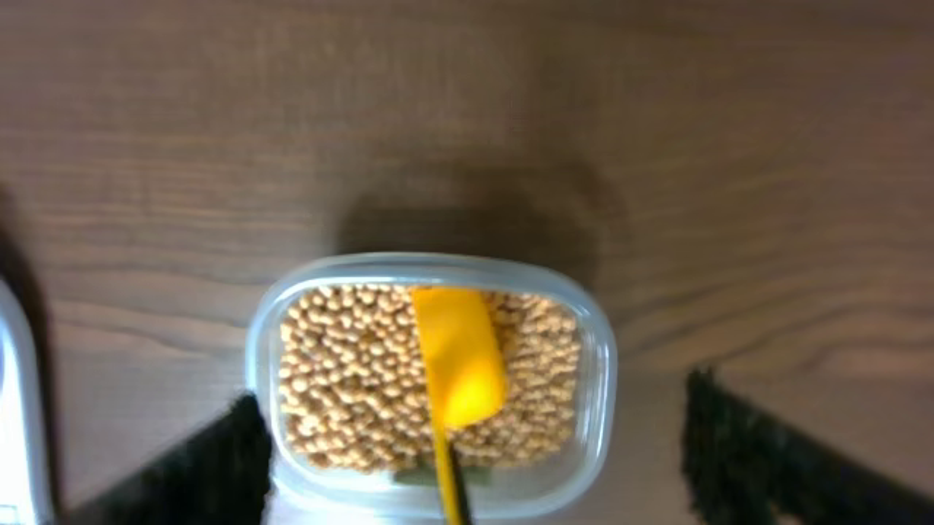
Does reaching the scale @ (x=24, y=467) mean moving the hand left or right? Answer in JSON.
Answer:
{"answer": "left"}
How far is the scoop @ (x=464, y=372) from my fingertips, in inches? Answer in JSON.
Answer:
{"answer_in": 4.2}
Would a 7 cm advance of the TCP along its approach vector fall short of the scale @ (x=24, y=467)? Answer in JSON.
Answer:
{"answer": true}
